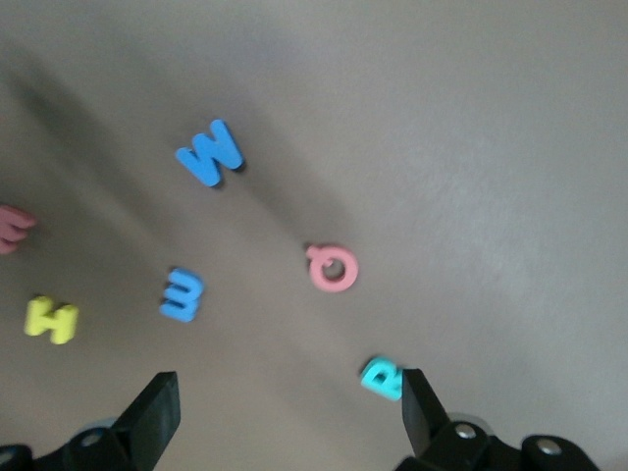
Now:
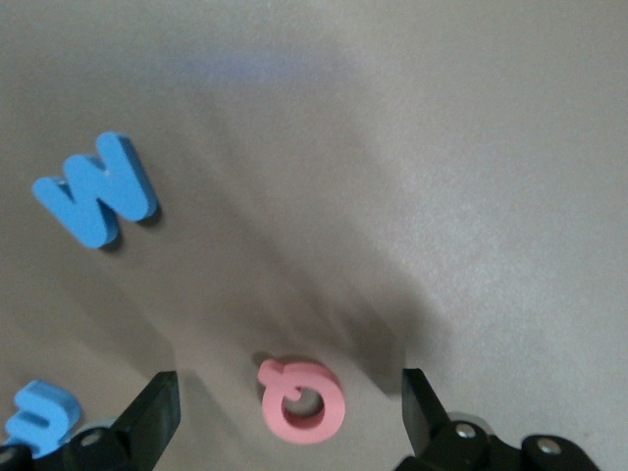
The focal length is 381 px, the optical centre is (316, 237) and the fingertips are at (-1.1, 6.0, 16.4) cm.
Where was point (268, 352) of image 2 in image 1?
[311, 241]
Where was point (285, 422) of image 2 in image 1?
[323, 278]
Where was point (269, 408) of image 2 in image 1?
[313, 272]
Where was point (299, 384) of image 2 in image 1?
[331, 256]
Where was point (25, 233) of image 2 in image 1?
[168, 180]
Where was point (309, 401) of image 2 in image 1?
[337, 268]
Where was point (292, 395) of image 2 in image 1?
[327, 263]
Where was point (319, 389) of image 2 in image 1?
[343, 259]
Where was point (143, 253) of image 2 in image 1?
[236, 188]
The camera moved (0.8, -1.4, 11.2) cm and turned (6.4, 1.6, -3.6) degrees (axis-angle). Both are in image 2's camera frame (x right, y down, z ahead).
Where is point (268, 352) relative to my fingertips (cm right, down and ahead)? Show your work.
In image 1: (311, 241)
Lens distortion: small
Corrected for the turn = (311, 241) rotated by (-6.4, -1.6, 3.6) degrees = (299, 283)
Shift in y = 283 - 352 = -69 px
Pixels from centre = 283 - 237 = 46 px
Depth = (focal length * move down - pixels from centre * move ahead) / shift = (381 * (-1.4) - 46 * 11.2) / (-69) = (-533.4 - 515.2) / (-69) = -1048.6 / (-69) = 15.2 cm
Right of the camera = (x - centre x) * depth / focal length = (268 - 316) * 15.2 / 381 = -1.9 cm
Down from the camera = (y - centre y) * depth / focal length = (352 - 237) * 15.2 / 381 = 4.6 cm
Offset = (right, down, depth) - fingertips = (-1.9, 4.6, 15.2) - (-1.1, 6.0, 16.4) = (-0.8, -1.4, -1.2) cm
Would closing now pinch that exact spot? maybe
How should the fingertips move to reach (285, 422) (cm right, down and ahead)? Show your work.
In image 1: (323, 278)
Lens distortion: small
Corrected for the turn = (323, 278) rotated by (-6.4, -1.6, 3.6) degrees = (308, 322)
Shift in y = 322 - 422 = -100 px
Pixels from centre = 322 - 237 = 85 px
Depth = (focal length * move down - pixels from centre * move ahead) / shift = (381 * (-1.4) - 85 * 11.2) / (-100) = (-533.4 - 952) / (-100) = -1485.4 / (-100) = 14.9 cm
Right of the camera = (x - centre x) * depth / focal length = (285 - 316) * 14.9 / 381 = -1.2 cm
Down from the camera = (y - centre y) * depth / focal length = (422 - 237) * 14.9 / 381 = 7.2 cm
Offset = (right, down, depth) - fingertips = (-1.2, 7.2, 14.9) - (-1.1, 6.0, 16.4) = (-0.1, 1.2, -1.5) cm
Would closing now pinch that exact spot? maybe
